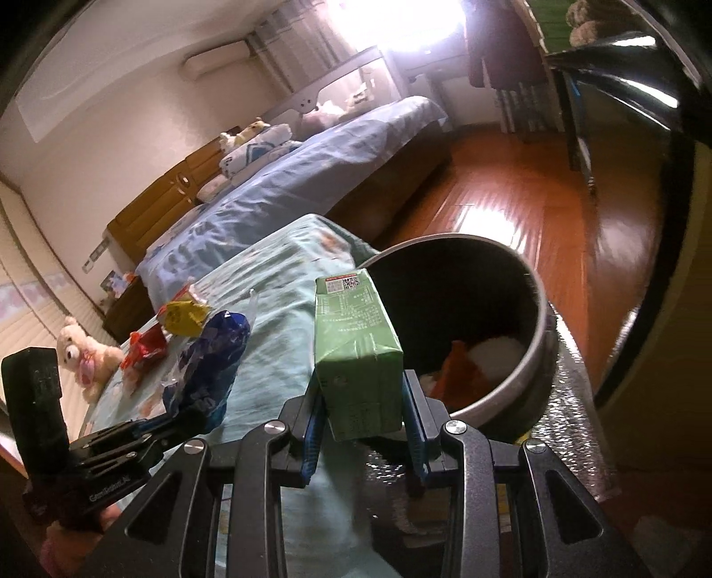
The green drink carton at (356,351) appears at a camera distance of 0.09 meters.
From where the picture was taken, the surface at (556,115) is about 1.29 meters away.
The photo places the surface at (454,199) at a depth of 1.24 meters.
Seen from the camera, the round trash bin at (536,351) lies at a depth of 0.14 meters.
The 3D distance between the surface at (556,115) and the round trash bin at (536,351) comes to 2.31 meters.
